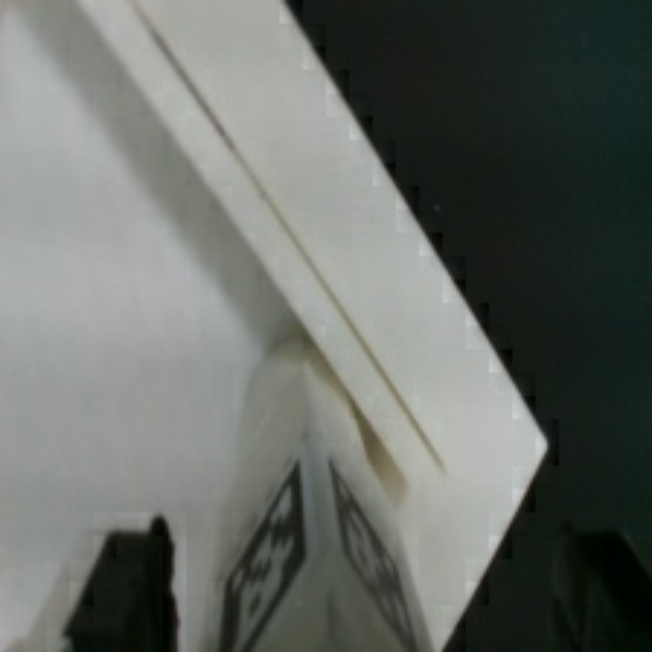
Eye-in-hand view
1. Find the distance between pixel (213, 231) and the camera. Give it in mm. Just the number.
129
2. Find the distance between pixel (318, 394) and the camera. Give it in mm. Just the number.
108
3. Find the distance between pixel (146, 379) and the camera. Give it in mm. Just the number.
132
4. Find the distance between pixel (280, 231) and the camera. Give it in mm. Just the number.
106
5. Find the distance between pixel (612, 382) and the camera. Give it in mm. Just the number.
153
